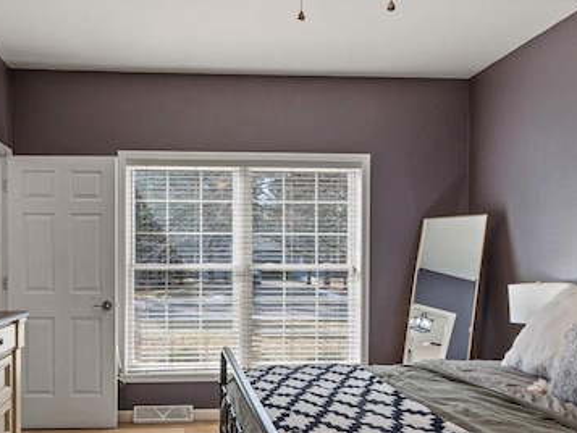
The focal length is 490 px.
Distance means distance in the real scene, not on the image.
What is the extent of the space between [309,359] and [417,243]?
1.28m

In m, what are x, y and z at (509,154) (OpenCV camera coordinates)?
(1.54, -0.42, 3.89)

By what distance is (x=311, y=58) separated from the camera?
3.79 meters

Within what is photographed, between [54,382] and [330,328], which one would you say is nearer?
[54,382]

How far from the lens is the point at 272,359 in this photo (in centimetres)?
393

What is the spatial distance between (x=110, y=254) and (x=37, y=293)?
613mm

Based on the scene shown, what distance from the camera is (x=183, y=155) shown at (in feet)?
12.6

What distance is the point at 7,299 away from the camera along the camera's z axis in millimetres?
3338

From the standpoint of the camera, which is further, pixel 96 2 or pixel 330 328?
pixel 330 328

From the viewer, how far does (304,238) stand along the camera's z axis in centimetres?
408

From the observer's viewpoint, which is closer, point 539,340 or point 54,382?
point 539,340

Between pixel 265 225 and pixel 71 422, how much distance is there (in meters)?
2.12

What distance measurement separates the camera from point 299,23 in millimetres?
3224

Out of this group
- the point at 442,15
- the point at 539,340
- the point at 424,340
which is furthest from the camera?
the point at 424,340

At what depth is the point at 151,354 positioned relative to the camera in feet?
12.2

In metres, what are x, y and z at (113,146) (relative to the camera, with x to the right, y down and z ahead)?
(-1.36, -0.54, 3.74)

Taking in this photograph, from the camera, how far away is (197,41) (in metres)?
3.37

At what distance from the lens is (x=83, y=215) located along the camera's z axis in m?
3.52

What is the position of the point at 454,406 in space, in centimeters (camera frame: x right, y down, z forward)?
(59, 69, 185)

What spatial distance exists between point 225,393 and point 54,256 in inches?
75.9

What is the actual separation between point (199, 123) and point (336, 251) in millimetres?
1502

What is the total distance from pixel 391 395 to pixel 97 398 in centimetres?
239

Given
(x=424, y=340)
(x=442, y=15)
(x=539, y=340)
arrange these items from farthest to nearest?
1. (x=424, y=340)
2. (x=442, y=15)
3. (x=539, y=340)
